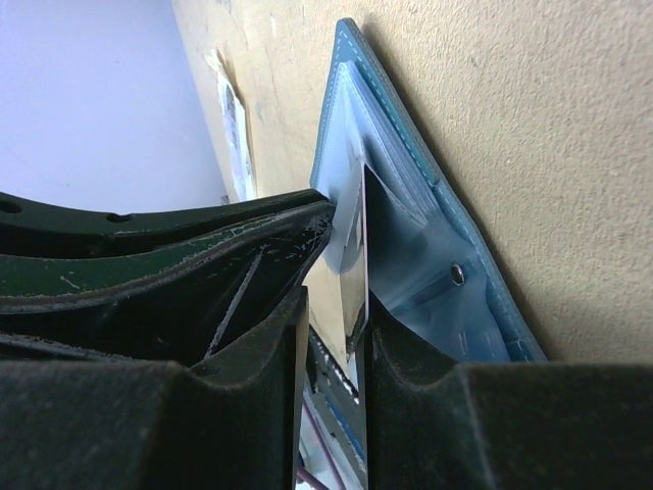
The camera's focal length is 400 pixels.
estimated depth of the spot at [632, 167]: 6 cm
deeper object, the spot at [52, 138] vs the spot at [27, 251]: The spot at [52, 138]
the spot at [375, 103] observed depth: 12 cm
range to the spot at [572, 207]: 8 cm
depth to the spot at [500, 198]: 9 cm
